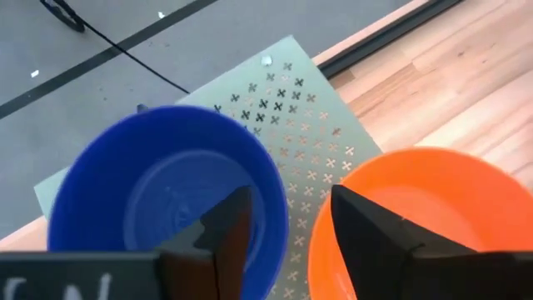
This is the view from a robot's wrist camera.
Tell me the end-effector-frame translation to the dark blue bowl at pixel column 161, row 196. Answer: 85 mm left, 37 mm down, 69 mm forward
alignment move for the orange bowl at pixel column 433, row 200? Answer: 94 mm right, 31 mm down
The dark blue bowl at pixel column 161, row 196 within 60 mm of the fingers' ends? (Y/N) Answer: N
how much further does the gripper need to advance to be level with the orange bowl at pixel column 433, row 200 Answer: 53 mm
